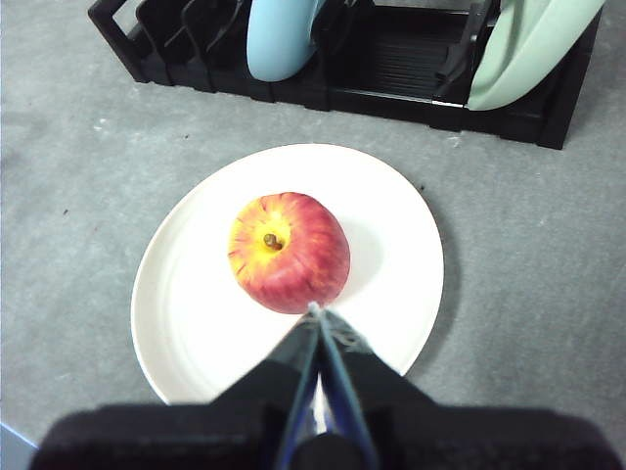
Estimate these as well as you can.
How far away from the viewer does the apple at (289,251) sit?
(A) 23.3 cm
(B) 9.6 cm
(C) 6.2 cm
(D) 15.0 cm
(A)

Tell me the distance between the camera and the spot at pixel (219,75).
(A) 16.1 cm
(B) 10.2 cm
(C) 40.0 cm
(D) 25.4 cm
(C)

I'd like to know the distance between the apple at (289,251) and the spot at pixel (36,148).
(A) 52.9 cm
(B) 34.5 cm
(B)

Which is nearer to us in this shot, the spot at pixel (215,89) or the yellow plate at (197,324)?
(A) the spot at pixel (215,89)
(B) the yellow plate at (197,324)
(B)

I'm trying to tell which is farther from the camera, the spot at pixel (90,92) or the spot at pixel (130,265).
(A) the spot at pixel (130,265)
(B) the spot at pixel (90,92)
(B)

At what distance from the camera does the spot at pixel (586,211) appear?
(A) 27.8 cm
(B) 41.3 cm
(A)

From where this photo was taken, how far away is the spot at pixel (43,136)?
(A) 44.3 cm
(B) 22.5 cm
(A)

